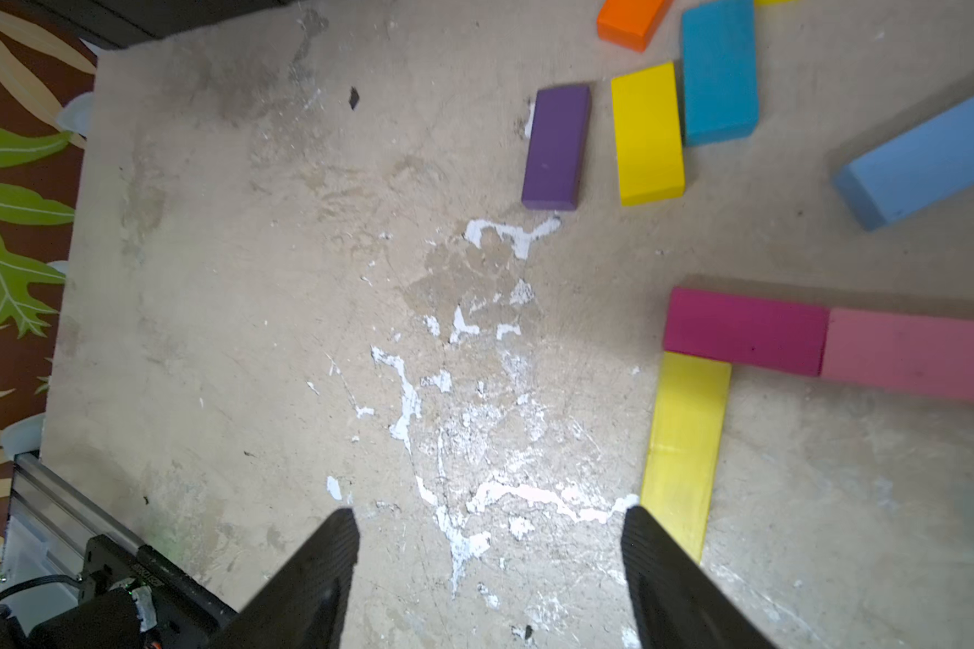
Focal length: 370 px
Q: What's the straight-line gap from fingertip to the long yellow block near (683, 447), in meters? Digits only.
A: 0.123
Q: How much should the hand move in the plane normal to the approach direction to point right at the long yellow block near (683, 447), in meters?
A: 0.093 to the right / 0.042 down
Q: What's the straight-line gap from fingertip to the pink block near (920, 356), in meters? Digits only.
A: 0.180
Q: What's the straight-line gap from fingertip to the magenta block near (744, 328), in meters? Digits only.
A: 0.144
